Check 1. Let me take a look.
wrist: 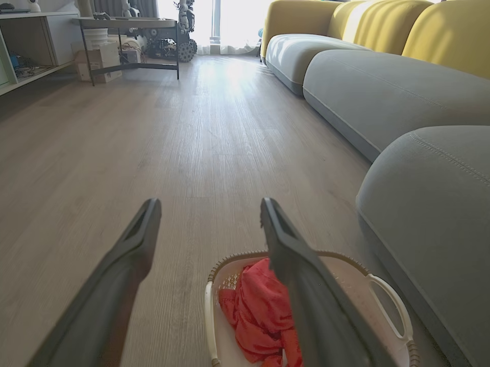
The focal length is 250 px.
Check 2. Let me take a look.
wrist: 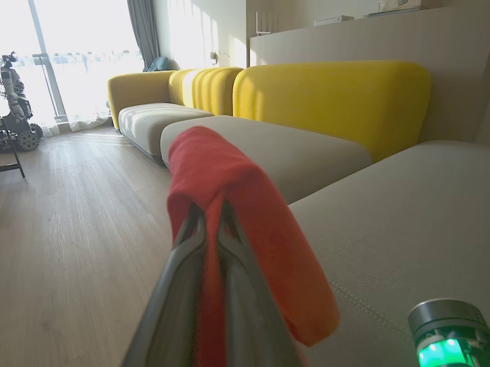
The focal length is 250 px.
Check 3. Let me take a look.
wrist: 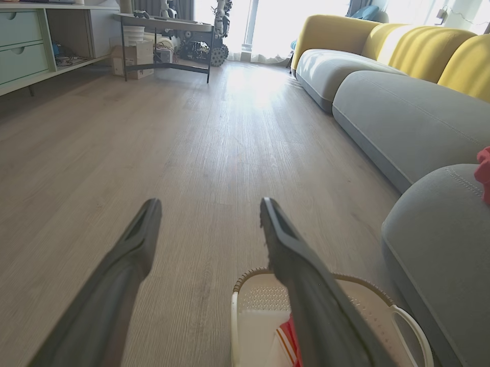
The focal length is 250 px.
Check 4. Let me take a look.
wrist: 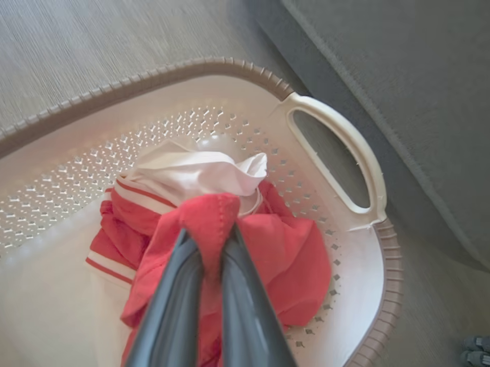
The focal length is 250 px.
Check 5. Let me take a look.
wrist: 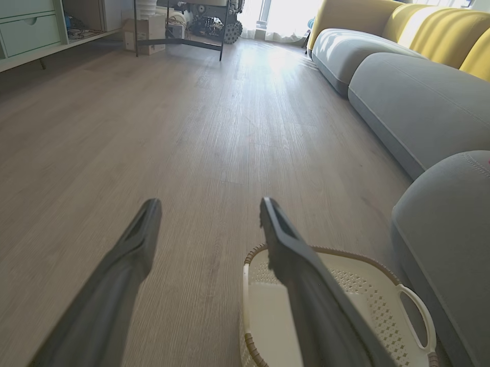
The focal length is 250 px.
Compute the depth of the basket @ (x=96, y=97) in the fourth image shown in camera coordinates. Measured from the camera, the basket @ (x=96, y=97) in the fourth image shown is 14 cm away.
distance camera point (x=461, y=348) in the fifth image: Point (x=461, y=348) in the fifth image is at a depth of 47 cm.
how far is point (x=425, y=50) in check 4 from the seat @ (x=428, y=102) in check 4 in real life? Measured in 3D, the distance from the seat @ (x=428, y=102) in check 4 to point (x=425, y=50) in check 4 is 4 cm.
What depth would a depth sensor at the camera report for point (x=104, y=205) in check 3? The distance between the lens and point (x=104, y=205) in check 3 is 76 cm.
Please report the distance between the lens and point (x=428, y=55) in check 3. Point (x=428, y=55) in check 3 is at a depth of 176 cm.
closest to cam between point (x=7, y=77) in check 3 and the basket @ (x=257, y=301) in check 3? Looking at point (x=7, y=77) in check 3 and the basket @ (x=257, y=301) in check 3, the camera sits closer to the basket @ (x=257, y=301) in check 3.
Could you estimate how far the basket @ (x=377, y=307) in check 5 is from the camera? By my estimate, the basket @ (x=377, y=307) in check 5 is 51 cm from the camera.
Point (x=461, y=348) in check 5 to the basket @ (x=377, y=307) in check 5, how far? From point (x=461, y=348) in check 5 to the basket @ (x=377, y=307) in check 5 it is 15 cm.
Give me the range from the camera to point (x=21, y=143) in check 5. The range from the camera to point (x=21, y=143) in check 5 is 84 cm.
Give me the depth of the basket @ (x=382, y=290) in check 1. The distance from the camera to the basket @ (x=382, y=290) in check 1 comes out to 44 cm.
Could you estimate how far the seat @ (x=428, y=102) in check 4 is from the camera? The camera is separated from the seat @ (x=428, y=102) in check 4 by 23 cm.
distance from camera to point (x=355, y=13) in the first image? Seen from the camera, point (x=355, y=13) in the first image lies at a depth of 221 cm.
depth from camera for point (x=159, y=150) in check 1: The photo places point (x=159, y=150) in check 1 at a depth of 111 cm.
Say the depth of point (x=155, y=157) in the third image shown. In camera coordinates, point (x=155, y=157) in the third image shown has a depth of 106 cm.
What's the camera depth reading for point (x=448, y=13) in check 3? The z-distance from the camera to point (x=448, y=13) in check 3 is 204 cm.
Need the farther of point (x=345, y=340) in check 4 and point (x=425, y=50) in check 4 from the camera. Comparing point (x=345, y=340) in check 4 with point (x=425, y=50) in check 4, the object at greater depth is point (x=425, y=50) in check 4.
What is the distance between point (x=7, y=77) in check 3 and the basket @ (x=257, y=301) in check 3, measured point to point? Straight-line distance, point (x=7, y=77) in check 3 to the basket @ (x=257, y=301) in check 3: 154 cm.
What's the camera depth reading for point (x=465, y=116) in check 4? The depth of point (x=465, y=116) in check 4 is 21 cm.
